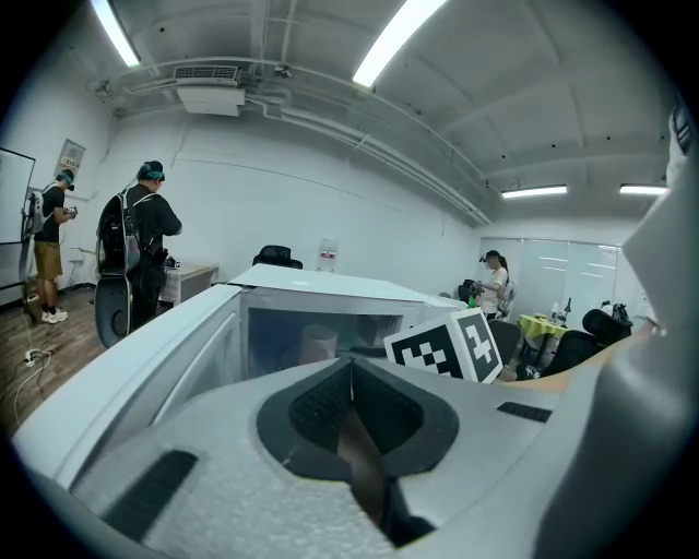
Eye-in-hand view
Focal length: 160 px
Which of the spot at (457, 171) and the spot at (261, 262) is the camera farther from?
spot at (457, 171)

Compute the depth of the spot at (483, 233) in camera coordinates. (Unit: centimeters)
345

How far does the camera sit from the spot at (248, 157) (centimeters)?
175

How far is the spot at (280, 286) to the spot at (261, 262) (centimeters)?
146

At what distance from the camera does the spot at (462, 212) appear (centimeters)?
347

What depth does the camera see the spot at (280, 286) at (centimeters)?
23

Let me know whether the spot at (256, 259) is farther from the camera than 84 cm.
Yes.

